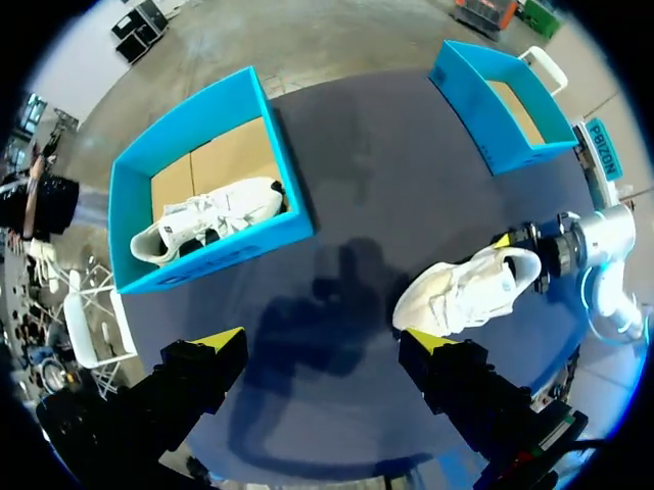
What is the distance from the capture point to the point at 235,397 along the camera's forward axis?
35.7 cm

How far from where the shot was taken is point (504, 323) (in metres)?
0.324

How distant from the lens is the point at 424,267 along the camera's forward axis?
0.350m

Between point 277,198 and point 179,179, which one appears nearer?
point 277,198

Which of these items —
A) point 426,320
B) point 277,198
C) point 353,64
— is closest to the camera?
point 426,320

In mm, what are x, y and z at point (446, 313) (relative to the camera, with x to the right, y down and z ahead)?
(169, 90, 260)

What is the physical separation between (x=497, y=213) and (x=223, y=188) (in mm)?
522

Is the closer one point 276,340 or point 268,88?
point 276,340

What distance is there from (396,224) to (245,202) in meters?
0.250

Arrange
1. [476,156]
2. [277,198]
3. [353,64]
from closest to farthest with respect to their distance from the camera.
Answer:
1. [277,198]
2. [476,156]
3. [353,64]

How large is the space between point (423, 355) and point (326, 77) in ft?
5.866

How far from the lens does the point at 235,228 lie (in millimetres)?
292

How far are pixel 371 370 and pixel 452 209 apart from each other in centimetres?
33.2

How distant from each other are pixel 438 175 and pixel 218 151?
45.5 cm

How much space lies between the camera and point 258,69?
51.42 inches

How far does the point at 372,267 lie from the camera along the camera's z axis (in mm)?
357

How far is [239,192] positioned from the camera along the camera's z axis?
30.0 cm

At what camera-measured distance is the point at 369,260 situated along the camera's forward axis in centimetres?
35.8

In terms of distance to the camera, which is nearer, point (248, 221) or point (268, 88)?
point (248, 221)

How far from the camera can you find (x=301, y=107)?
1.279 ft

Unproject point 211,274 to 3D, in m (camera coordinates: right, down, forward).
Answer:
(-0.222, 0.047, 0.377)

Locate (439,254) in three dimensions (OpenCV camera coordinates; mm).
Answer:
(205, 9, 349)

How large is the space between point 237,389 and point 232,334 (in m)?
0.394
